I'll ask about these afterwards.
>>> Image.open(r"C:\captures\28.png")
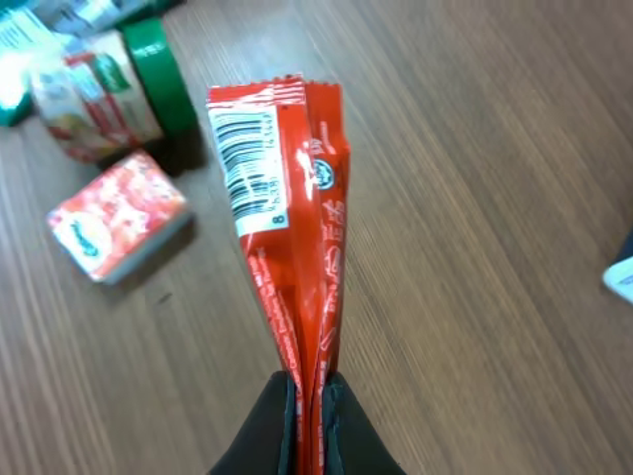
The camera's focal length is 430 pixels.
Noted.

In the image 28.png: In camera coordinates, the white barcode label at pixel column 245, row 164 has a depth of 9.4 centimeters.
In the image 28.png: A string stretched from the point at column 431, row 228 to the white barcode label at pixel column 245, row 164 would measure 22.5 centimeters.
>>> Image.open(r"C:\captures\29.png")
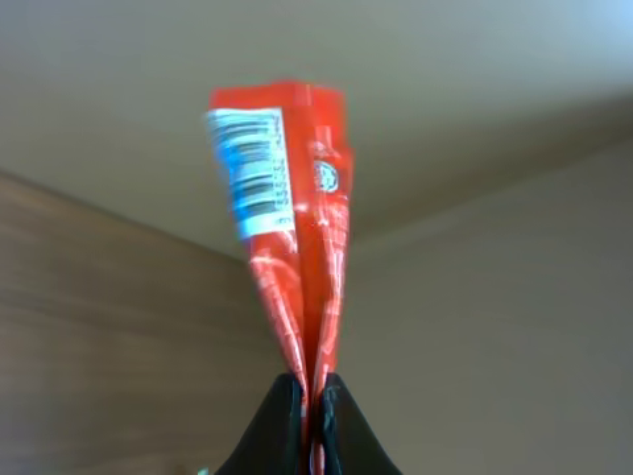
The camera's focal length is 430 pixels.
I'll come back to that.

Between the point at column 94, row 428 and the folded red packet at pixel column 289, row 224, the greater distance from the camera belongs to the point at column 94, row 428.
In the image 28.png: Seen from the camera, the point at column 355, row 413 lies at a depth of 7.2 centimeters.
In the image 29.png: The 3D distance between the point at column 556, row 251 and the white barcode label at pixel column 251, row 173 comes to 58.2 centimeters.
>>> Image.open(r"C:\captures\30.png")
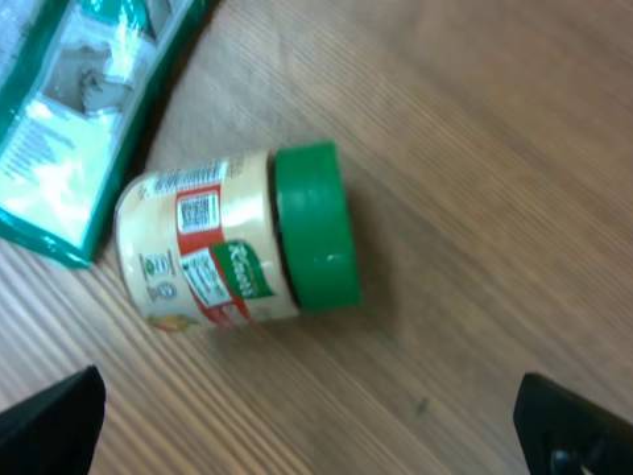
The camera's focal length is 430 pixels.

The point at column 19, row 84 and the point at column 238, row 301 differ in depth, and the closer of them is the point at column 238, row 301.
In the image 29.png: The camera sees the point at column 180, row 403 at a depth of 47.4 centimeters.
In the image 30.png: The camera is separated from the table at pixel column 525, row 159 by 20.4 centimeters.
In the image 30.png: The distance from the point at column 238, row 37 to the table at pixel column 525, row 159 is 15.6 centimeters.
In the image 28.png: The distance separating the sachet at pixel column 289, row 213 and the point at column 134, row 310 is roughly 21.9 centimeters.
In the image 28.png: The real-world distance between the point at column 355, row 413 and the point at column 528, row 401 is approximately 24.9 centimeters.
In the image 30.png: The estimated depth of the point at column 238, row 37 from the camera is 22.2 centimeters.
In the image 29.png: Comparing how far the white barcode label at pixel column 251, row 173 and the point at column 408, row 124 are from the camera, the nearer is the white barcode label at pixel column 251, row 173.
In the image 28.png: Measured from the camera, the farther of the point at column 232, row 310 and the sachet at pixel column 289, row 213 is the point at column 232, row 310.
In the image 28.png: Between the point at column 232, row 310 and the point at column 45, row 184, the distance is 15.7 centimeters.
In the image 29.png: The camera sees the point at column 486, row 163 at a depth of 55.1 centimeters.
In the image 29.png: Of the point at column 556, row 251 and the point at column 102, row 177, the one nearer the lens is the point at column 102, row 177.
